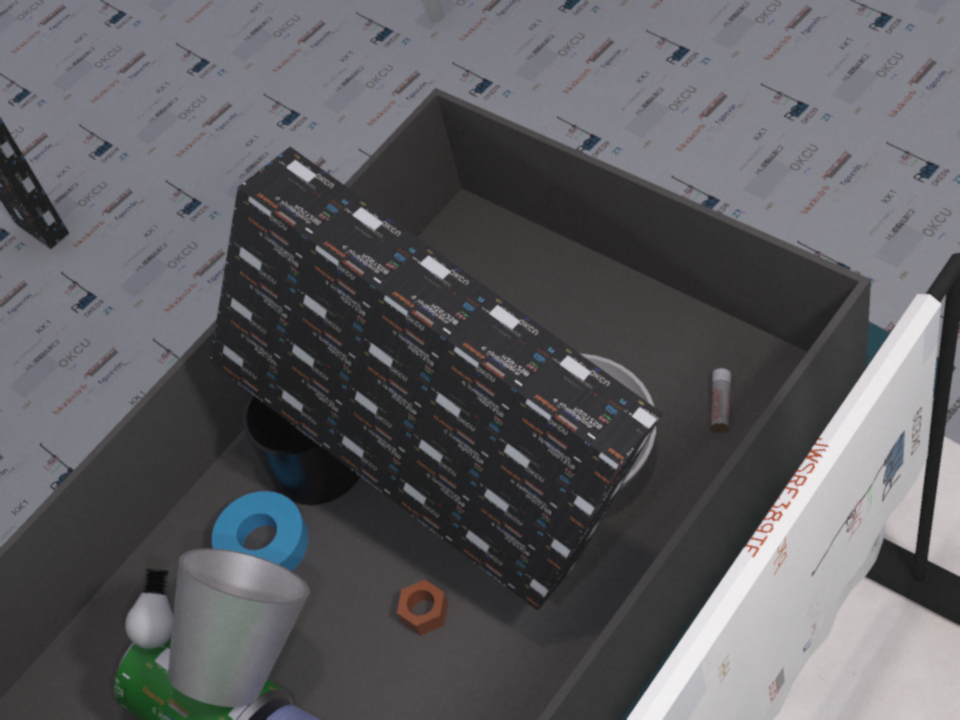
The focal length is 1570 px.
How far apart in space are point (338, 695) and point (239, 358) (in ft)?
0.826

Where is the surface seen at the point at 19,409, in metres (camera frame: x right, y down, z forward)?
(-0.703, 0.076, 2.402)

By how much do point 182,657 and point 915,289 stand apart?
1510 mm

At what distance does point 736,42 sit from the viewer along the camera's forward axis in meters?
2.592

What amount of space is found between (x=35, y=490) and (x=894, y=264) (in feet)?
4.258

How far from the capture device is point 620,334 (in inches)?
49.88

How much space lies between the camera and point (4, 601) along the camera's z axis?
112.6 centimetres

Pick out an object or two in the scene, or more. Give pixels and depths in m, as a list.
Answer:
- battery (720, 400): 1.198 m

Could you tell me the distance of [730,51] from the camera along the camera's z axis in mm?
2583

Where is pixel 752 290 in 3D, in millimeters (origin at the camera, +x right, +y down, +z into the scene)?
(210, -54, 1211)

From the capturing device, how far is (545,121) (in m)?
2.562

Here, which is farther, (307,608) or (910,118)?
(910,118)

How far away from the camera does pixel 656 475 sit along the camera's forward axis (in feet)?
3.893

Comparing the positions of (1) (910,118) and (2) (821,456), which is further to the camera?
(1) (910,118)

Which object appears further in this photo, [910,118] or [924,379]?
[910,118]

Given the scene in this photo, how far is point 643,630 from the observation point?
40.94 inches

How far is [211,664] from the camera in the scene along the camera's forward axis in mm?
1008

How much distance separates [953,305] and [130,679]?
0.608m
